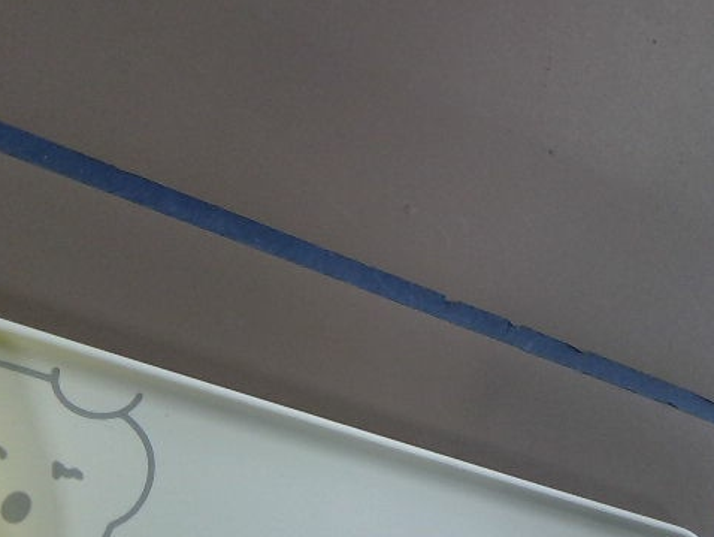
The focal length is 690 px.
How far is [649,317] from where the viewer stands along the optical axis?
1.017 ft

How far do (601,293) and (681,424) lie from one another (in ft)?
0.24

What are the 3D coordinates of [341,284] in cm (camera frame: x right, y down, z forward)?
(-0.6, 0.7, 27.6)

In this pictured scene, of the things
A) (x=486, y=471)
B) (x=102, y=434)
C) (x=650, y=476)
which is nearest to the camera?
(x=102, y=434)

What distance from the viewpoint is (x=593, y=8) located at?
0.31 meters

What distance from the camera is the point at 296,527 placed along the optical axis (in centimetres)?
26.4

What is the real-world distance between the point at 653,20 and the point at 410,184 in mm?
146

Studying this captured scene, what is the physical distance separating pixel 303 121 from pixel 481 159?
0.08 metres

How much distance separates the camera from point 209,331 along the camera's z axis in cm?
26.3

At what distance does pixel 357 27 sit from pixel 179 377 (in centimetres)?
15.4

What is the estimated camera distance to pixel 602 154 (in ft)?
1.01

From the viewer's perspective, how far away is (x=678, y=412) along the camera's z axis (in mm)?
311

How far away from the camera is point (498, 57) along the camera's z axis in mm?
299

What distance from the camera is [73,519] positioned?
0.804ft

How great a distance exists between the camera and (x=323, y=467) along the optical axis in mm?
268

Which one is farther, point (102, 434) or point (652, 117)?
point (652, 117)

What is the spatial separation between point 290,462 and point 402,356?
0.06m

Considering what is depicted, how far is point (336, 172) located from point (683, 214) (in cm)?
16.5

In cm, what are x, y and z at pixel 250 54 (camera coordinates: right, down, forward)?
(-4.1, -8.3, 27.3)

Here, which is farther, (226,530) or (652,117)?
(652,117)

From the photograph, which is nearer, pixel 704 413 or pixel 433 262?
pixel 433 262

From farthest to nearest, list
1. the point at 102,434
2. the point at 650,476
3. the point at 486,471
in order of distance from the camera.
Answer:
the point at 650,476 > the point at 486,471 > the point at 102,434

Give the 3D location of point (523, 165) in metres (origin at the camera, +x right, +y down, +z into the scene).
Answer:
(0.072, -0.045, 0.299)
